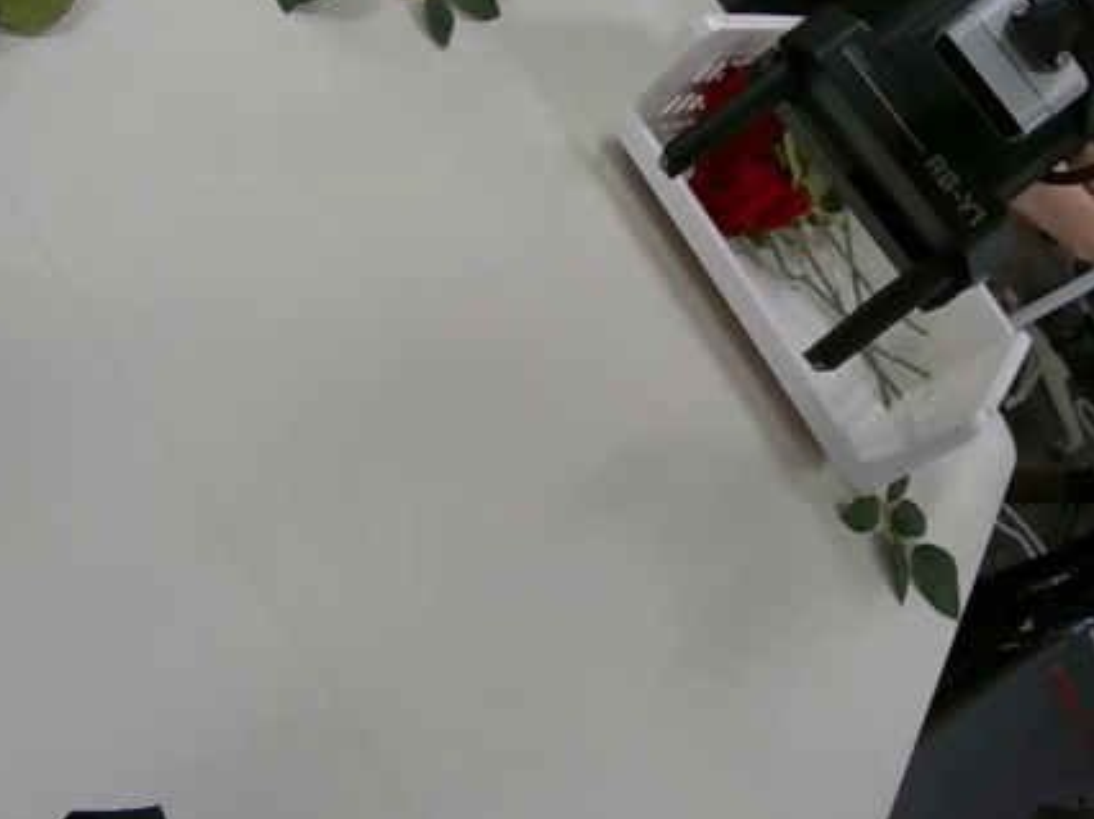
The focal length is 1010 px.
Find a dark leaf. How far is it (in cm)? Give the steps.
Pixel: (938, 576)
Endpoints: (936, 545), (936, 609)
Size in pixels = 609 - 545 = 64 px
Actual size ≈ 5.0 cm
Distance = focal length * actual size / size in pixels = 1010 * 5.0 / 64 = 78.9 cm
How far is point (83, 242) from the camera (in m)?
0.422
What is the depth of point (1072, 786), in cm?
248.8
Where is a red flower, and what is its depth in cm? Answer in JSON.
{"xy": [748, 181], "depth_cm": 77.7}
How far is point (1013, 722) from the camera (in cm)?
245.2
